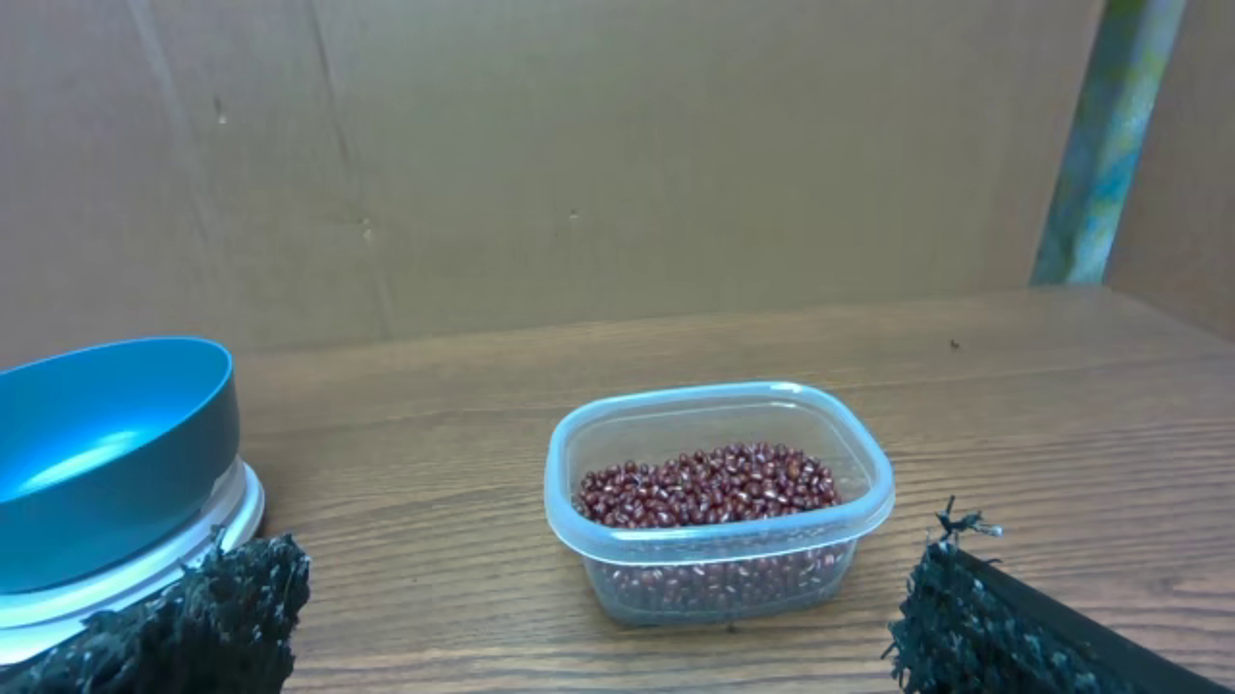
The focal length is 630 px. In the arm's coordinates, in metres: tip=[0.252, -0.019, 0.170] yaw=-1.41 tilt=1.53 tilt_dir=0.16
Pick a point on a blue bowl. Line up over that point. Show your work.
Blue bowl: pixel (118, 411)
Going straight down, the gripper lands: below the image
Gap right in the image ≈ -0.320 m
Gap up in the image ≈ 0.260 m
Image right, in the arm's axes = (cos(yaw), sin(yaw)) = (cos(-1.41), sin(-1.41)) = (0.160, -0.987)
Image up, in the arm's axes = (-sin(yaw), cos(yaw)) = (0.987, 0.160)
Move = gap right × image right + gap up × image up = -0.320 × (0.160, -0.987) + 0.260 × (0.987, 0.160) = (0.205, 0.357) m
Target = tip + move = (0.252, -0.019) + (0.205, 0.357) = (0.457, 0.338) m
Distance to move = √(0.205² + 0.357²) = 0.412 m
Already lined up (within 0.02 m)? 0.412 ≥ 0.02, so no
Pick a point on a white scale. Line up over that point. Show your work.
White scale: pixel (41, 613)
Going straight down, the gripper lands: below the image
Gap right in the image ≈ -0.274 m
Gap up in the image ≈ 0.132 m
Image right, in the arm's axes = (cos(yaw), sin(yaw)) = (cos(-1.41), sin(-1.41)) = (0.160, -0.987)
Image up, in the arm's axes = (-sin(yaw), cos(yaw)) = (0.987, 0.160)
Move = gap right × image right + gap up × image up = -0.274 × (0.160, -0.987) + 0.132 × (0.987, 0.160) = (0.086, 0.292) m
Target = tip + move = (0.252, -0.019) + (0.086, 0.292) = (0.338, 0.273) m
Distance to move = √(0.086² + 0.292²) = 0.304 m
Already lined up (within 0.02 m)? 0.304 ≥ 0.02, so no
